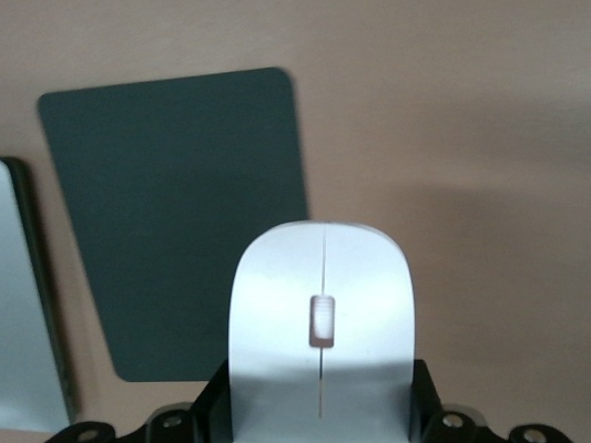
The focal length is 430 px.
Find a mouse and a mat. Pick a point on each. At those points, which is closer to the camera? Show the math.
Mouse: at (321, 337), depth ~ 12.8 cm
Mat: at (175, 227), depth ~ 27.6 cm
Depths: 12.8 < 27.6
Closer to the camera: mouse
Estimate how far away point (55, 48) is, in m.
0.250
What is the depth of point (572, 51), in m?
0.228
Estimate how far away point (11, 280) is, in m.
0.289
